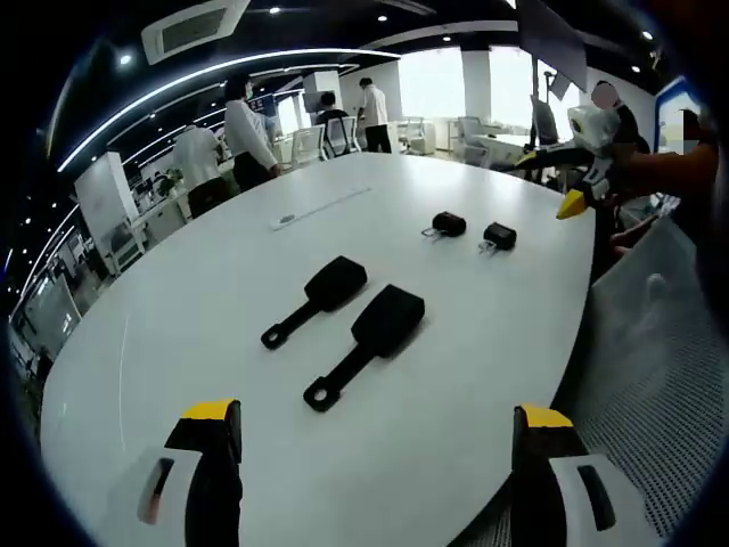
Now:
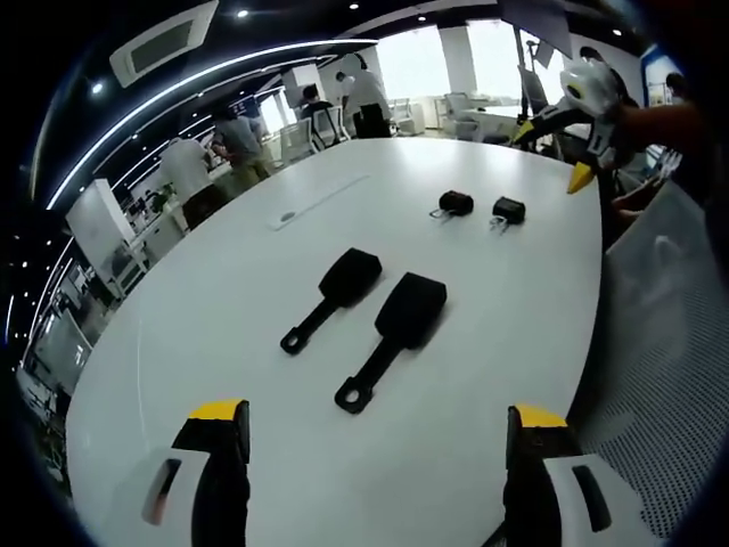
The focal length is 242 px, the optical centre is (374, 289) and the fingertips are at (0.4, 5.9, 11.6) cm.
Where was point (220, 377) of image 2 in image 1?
[200, 365]
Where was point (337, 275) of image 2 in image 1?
[323, 280]
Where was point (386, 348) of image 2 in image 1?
[359, 353]
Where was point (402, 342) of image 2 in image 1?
[375, 350]
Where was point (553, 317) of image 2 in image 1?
[530, 341]
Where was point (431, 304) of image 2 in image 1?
[408, 317]
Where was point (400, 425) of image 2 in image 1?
[364, 428]
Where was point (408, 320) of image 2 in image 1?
[384, 330]
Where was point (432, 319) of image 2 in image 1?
[408, 331]
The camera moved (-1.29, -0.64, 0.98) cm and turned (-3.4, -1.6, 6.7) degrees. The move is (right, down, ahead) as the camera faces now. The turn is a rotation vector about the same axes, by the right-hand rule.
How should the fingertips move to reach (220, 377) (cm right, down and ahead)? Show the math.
In image 1: (200, 365)
Lens distortion: too large to triangulate
Depth ≈ 25.7 cm
Right of the camera ≈ -20.4 cm
Down from the camera ≈ 11.7 cm
Offset = (right, down, depth) - fingertips = (-20.4, 11.7, 25.7) - (0.4, 5.9, 11.6) = (-20.8, 5.8, 14.1) cm
Between the fingers? no
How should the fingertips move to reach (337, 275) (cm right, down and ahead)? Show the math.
In image 1: (323, 280)
Lens distortion: small
Corrected for the turn = (323, 280) rotated by (3.4, 1.6, -6.7) degrees = (328, 271)
Shift in x = 328 - 337 = -9 px, too small to triangulate
Depth ≈ 29.7 cm
Right of the camera = (x - centre x) × depth / focal length = (337 - 374) × 29.7 / 242 = -4.5 cm
Down from the camera = (y - centre y) × depth / focal length = (275 - 289) × 29.7 / 242 = -1.7 cm
Offset = (right, down, depth) - fingertips = (-4.5, -1.7, 29.7) - (0.4, 5.9, 11.6) = (-4.9, -7.6, 18.1) cm
Between the fingers? no
